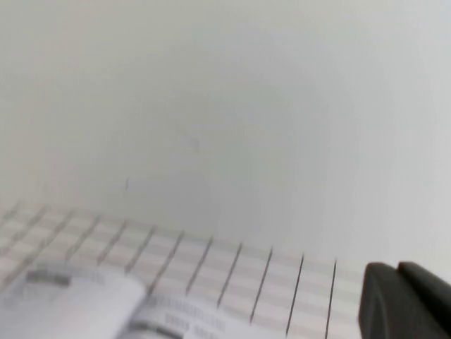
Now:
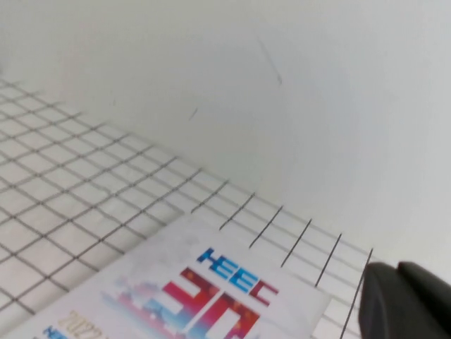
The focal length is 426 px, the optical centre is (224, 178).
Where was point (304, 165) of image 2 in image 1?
[250, 213]
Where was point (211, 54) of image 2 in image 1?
[125, 137]
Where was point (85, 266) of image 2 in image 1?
out of view
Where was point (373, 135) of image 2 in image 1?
[303, 176]
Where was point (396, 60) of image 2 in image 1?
[300, 110]
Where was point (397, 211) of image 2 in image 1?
[349, 234]
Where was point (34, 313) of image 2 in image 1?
out of view
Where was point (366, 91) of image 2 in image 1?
[283, 141]
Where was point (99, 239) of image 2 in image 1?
out of view
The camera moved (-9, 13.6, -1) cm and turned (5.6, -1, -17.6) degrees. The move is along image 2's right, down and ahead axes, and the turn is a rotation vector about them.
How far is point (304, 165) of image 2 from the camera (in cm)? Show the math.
In image 1: (250, 213)
Lens distortion: small
Without the rotation = (250, 213) rotated by (-5.6, 1, 17.6) degrees = (239, 262)
Parallax in y = 262 - 165 = 97 px
Pixels from centre = 262 - 178 = 84 px
Depth = (focal length * move down - pixels from centre * move ahead) / parallax = (426 * 13.6 - 84 * (-1)) / 97 = (5793.6 - (-84)) / 97 = 5877.6 / 97 = 60.6 cm
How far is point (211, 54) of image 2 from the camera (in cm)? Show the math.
In image 1: (125, 137)
Lens distortion: small
Without the rotation = (125, 137) rotated by (-5.6, 1, 17.6) degrees = (144, 152)
Parallax in y = 152 - 54 = 98 px
Pixels from centre = 152 - 178 = -26 px
Depth = (focal length * move down - pixels from centre * move ahead) / parallax = (426 * 13.6 - (-26) * (-1)) / 98 = (5793.6 - 26) / 98 = 5767.6 / 98 = 58.9 cm
